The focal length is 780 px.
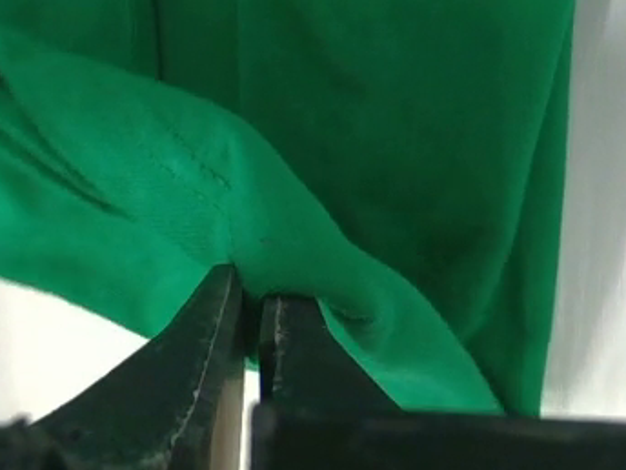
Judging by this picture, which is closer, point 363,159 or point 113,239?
point 113,239

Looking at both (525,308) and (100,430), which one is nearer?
(100,430)

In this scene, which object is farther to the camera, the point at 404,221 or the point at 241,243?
the point at 404,221

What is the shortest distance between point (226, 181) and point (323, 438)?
11.5 cm

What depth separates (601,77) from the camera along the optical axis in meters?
0.186

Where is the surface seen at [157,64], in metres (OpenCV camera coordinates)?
(-0.050, -0.055, 0.245)

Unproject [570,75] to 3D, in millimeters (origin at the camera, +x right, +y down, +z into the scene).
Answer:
(59, -37, 181)

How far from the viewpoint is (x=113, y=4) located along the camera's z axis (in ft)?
0.785

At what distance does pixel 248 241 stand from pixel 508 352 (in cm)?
10.3

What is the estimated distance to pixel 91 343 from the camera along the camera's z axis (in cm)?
33.4

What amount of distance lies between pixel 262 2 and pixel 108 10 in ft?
0.196

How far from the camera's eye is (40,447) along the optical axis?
0.040 metres

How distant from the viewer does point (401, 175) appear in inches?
8.21

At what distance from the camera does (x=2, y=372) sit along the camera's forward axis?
0.385 meters

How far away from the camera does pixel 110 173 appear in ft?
0.532

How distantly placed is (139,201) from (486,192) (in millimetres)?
87

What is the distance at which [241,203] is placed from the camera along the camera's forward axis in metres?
0.143
